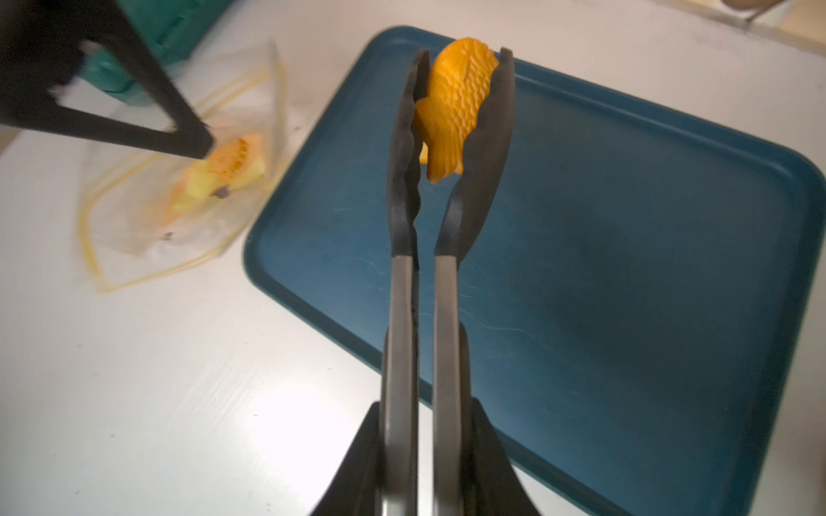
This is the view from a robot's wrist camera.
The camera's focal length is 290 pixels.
Query: State whether the blue tray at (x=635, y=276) appears left or right of the gripper.
Result: Right.
Query: Teleop check — nudging the hand 8.6 inches forward, would it still be short of the blue tray?
Result: No.
